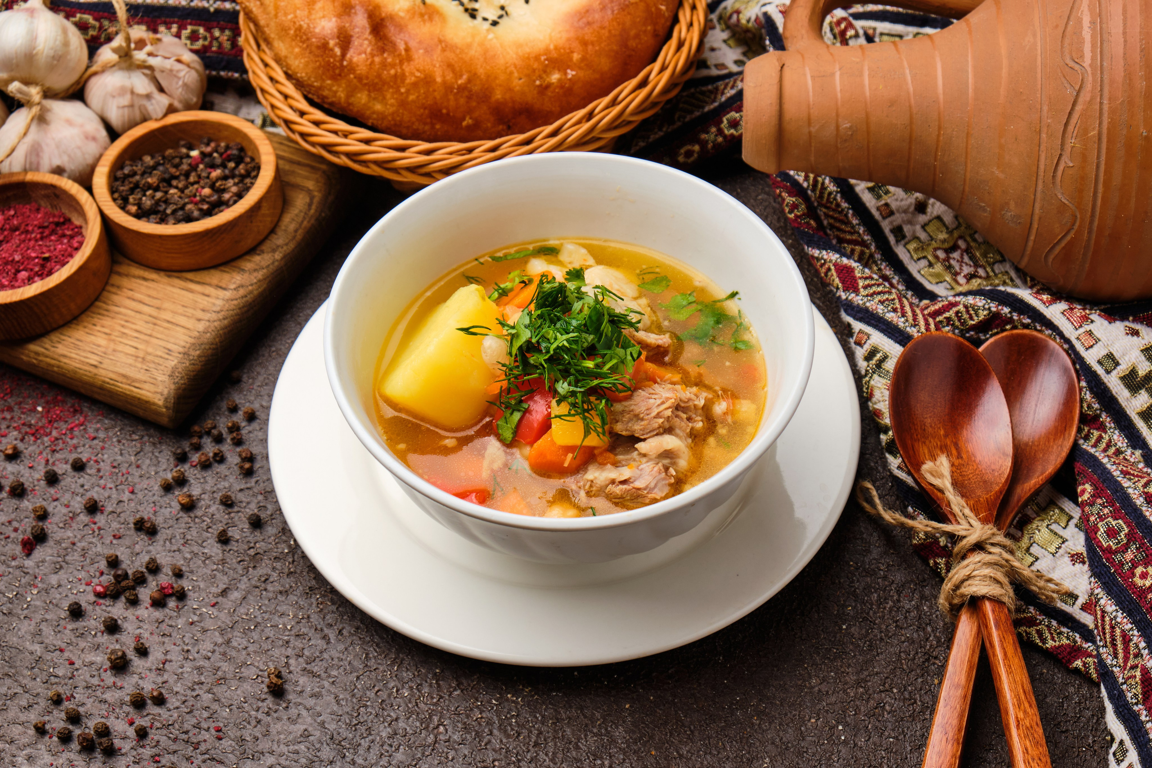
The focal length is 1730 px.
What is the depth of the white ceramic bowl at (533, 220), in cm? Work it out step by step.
Endpoints: (325, 358), (811, 358)
True span ~ 16.0 cm
Span in the image = 811 - 325 = 486 px
Depth = focal length * true span / span in the image = 1730 * 16.0 / 486 = 57.0 cm
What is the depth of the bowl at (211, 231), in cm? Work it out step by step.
Endpoints: (93, 190), (282, 190)
True span ~ 7.0 cm
Span in the image = 282 - 93 = 189 px
Depth = focal length * true span / span in the image = 1730 * 7.0 / 189 = 64.1 cm
